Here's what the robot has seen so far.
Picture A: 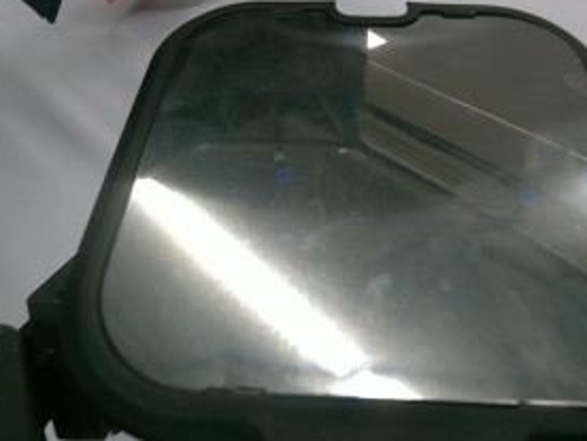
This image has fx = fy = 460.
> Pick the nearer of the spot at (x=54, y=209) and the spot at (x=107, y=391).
spot at (x=107, y=391)
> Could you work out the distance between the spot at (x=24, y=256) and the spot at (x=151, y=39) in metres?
0.130
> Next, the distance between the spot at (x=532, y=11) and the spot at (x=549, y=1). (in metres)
0.012
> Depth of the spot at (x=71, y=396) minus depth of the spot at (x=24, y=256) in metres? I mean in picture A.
-0.118
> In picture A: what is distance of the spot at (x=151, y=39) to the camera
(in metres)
0.249
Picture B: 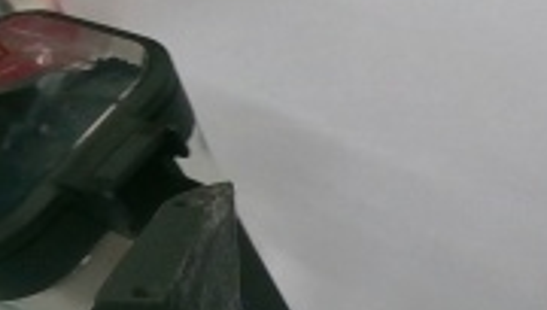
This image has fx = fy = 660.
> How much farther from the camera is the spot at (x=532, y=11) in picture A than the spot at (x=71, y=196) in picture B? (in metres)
0.068
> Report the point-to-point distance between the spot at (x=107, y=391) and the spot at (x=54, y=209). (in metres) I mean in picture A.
0.158
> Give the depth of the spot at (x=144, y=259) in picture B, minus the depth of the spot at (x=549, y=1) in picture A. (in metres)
-0.140
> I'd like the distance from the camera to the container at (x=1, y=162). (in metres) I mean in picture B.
0.161
